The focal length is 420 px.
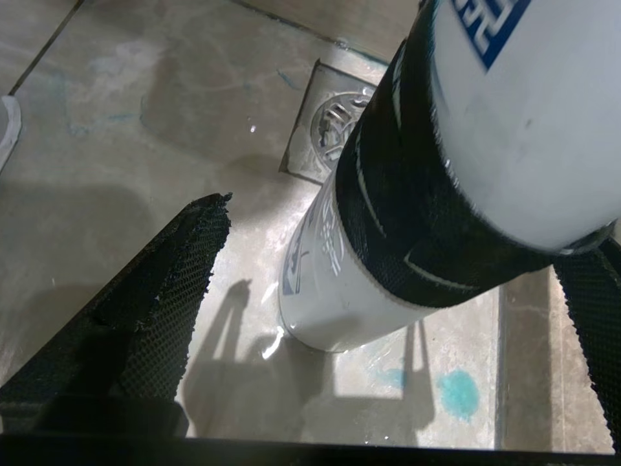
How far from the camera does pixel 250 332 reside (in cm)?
23.9

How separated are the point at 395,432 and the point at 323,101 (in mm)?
228

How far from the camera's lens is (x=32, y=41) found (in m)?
0.27

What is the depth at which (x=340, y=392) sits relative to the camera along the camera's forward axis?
238mm

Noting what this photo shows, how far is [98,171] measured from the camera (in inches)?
9.93

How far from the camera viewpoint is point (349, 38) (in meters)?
0.32

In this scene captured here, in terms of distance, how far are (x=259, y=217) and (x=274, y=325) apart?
6.8 centimetres

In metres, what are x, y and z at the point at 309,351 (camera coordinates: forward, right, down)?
(0.242, 0.000, 0.068)

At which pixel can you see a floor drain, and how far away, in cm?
(335, 123), 30.3 cm

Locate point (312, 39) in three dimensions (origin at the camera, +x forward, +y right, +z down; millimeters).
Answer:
(324, 3, -151)

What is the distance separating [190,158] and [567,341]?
0.26 m

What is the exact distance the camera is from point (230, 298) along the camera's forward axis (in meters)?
0.24

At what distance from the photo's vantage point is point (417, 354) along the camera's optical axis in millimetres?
256

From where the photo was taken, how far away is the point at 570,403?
8.57 inches

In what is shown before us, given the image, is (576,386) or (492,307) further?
(492,307)

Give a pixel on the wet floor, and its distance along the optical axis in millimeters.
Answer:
(93, 130), 261 millimeters

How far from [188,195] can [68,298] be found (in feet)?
0.28

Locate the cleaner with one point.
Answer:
(513, 130)

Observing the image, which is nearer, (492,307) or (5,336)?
(5,336)
